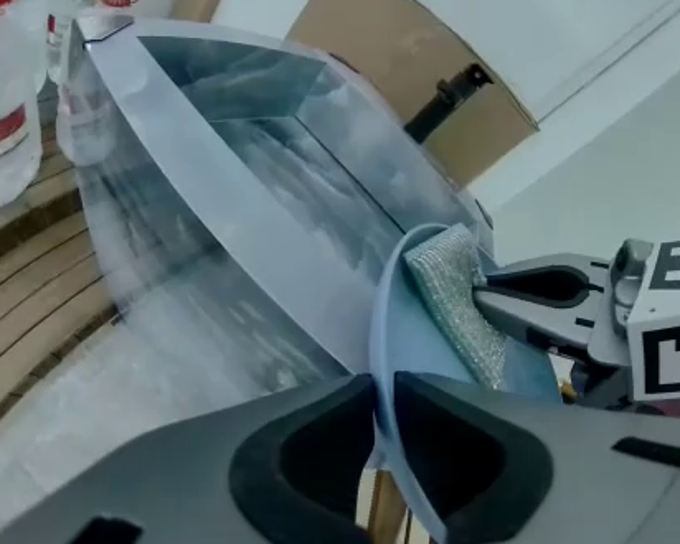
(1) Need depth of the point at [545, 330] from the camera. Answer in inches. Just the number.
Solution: 5.2
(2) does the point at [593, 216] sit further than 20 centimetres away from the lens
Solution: yep
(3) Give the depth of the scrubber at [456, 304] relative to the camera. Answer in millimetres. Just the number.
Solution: 164
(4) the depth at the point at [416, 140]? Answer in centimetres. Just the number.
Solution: 41.9
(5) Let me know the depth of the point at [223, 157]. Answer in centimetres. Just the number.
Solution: 14.0
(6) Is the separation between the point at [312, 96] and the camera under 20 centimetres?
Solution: nope
